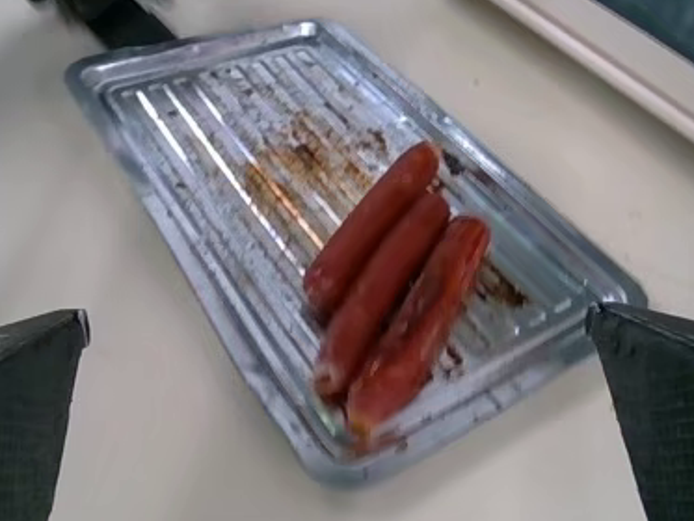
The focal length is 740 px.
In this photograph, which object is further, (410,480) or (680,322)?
(410,480)

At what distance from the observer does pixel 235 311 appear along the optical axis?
25.6 centimetres

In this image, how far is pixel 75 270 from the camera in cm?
27.2

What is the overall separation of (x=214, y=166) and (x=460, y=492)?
0.172 meters

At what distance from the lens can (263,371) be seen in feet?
0.784

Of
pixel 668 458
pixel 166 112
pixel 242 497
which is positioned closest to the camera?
pixel 668 458

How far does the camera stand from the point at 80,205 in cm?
29.5

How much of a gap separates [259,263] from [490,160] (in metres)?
0.121

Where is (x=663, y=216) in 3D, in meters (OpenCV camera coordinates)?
(0.135, -0.019, 0.320)

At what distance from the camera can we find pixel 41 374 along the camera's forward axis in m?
0.083

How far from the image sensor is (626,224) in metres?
0.314

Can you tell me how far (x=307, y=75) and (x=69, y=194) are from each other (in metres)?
0.137

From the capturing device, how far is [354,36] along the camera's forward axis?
1.300 ft

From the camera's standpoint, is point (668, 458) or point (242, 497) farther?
point (242, 497)

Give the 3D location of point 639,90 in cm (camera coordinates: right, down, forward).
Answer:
(13.2, -7.7, 33.9)

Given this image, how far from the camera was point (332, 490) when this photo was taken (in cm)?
22.1

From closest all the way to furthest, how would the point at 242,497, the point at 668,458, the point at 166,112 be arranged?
1. the point at 668,458
2. the point at 242,497
3. the point at 166,112

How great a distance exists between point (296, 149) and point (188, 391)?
131 mm

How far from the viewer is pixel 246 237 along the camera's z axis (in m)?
0.288

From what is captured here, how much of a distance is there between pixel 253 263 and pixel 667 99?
0.650 ft

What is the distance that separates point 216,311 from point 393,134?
0.435ft

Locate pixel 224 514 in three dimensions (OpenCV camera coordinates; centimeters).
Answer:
(-3.7, 7.6, 21.6)
